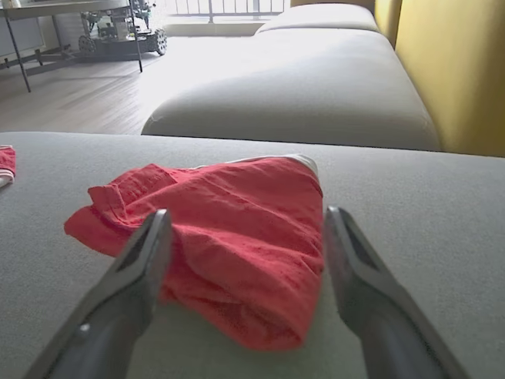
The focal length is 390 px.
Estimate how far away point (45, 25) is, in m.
2.887
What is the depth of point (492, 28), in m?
0.538
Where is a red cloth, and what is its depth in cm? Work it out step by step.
Position in the image: (245, 206)
Edge pixels: (133, 169), (320, 283)
Size in pixels = √((320 - 133)² + (283 - 169)²) = 219 px
Actual size ≈ 16.3 cm
Distance from the camera = focal length · actual size / size in pixels = 390 · 16.3 / 219 = 29.0 cm
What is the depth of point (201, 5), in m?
3.860
